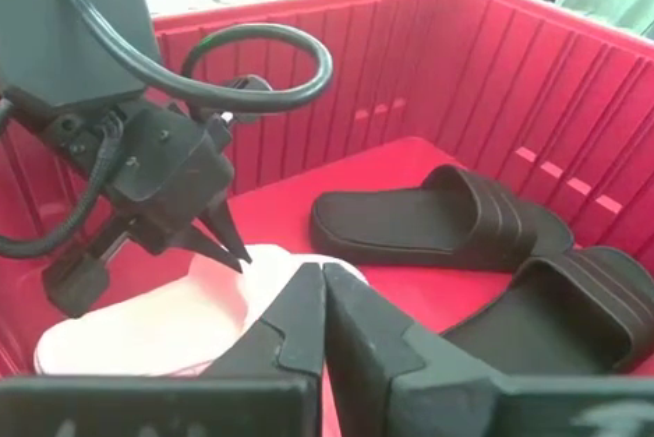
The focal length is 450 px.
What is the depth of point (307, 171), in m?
0.543
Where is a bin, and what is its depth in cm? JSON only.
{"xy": [487, 84], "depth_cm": 51.9}
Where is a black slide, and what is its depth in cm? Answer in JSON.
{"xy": [455, 224], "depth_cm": 45.3}
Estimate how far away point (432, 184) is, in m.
0.483
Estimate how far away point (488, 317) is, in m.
0.384
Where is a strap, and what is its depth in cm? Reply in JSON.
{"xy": [502, 238], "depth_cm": 42.4}
